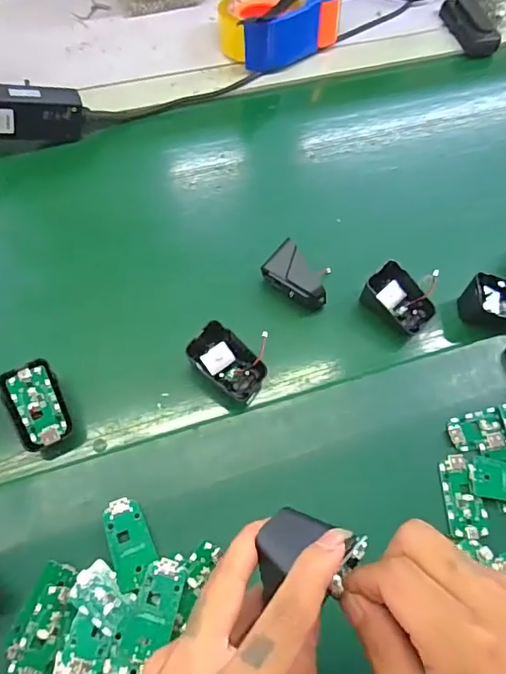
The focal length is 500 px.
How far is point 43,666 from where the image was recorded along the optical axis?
347 mm

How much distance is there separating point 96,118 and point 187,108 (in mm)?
119

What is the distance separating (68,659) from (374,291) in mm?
375

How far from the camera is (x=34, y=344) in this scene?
91.1cm

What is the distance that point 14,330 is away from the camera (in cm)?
87.9

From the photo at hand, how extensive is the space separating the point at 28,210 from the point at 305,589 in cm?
63.3

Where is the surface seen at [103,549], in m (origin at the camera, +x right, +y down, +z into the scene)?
(-0.112, 0.158, 0.375)

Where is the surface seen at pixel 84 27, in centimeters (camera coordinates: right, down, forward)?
(-23.9, -43.7, 67.9)

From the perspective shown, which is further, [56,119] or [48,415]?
[56,119]

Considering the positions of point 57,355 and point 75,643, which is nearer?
point 75,643

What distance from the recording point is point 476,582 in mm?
211

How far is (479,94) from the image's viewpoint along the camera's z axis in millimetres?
659

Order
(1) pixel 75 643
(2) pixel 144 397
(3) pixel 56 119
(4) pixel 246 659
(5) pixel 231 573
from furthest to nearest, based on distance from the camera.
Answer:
(2) pixel 144 397
(3) pixel 56 119
(1) pixel 75 643
(5) pixel 231 573
(4) pixel 246 659

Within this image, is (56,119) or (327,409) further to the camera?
(56,119)

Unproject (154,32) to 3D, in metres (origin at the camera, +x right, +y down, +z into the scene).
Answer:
(-0.138, -0.425, 0.673)

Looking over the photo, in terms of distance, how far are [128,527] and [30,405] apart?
5.00 inches

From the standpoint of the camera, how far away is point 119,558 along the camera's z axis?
14.71 inches

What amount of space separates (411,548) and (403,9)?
775 millimetres

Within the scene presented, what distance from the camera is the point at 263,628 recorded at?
0.669 feet

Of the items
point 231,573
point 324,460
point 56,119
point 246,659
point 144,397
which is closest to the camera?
point 246,659

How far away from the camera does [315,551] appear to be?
0.754 ft

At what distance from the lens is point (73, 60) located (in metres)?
0.639

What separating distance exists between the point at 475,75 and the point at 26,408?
711 millimetres
